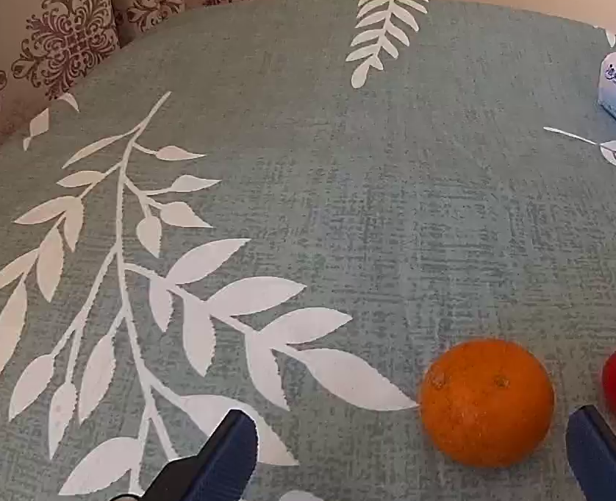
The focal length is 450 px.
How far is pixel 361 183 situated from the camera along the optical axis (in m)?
0.218

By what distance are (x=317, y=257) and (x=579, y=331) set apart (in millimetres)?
110

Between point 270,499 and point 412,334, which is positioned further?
point 412,334

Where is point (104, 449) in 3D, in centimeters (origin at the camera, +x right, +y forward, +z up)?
(-7.5, 13.6, -6.5)

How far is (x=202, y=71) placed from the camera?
0.336 m

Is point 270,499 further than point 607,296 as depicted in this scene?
No

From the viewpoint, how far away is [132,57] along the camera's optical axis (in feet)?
1.207

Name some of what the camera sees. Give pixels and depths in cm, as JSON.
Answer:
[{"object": "grey-green leaf-print tablecloth", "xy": [342, 216], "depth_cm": 20.3}]

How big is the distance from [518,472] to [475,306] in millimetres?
67

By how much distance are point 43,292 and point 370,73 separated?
251mm

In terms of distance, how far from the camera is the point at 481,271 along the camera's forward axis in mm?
174

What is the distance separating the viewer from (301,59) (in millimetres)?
330

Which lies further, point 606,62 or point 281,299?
point 606,62

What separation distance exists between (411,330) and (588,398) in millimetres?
70

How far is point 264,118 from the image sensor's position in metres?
0.273

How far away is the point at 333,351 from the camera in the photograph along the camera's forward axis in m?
0.156

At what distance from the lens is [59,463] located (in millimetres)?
132

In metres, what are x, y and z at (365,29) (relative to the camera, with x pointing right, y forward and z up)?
(0.040, 0.352, 0.188)
